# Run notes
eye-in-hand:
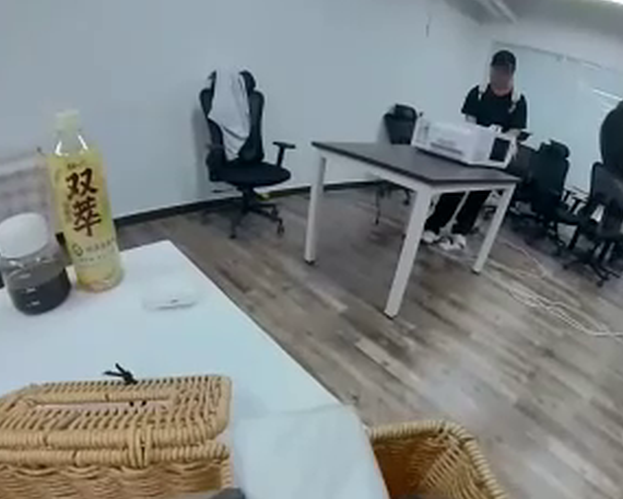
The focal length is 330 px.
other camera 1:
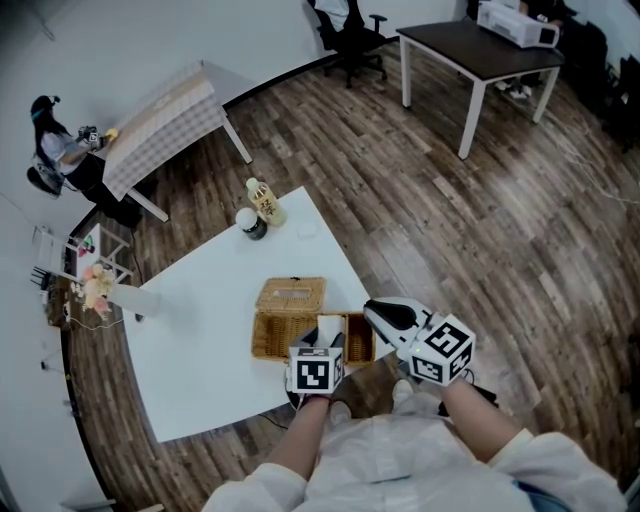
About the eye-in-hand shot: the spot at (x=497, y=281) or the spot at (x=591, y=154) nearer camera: the spot at (x=497, y=281)
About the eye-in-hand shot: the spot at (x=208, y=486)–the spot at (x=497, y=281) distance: 8.2 ft
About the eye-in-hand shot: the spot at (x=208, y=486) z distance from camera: 0.4 ft
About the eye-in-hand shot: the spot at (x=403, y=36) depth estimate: 11.1 ft
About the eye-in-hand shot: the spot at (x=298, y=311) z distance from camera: 5.3 ft
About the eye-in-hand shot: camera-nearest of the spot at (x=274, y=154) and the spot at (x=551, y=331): the spot at (x=551, y=331)
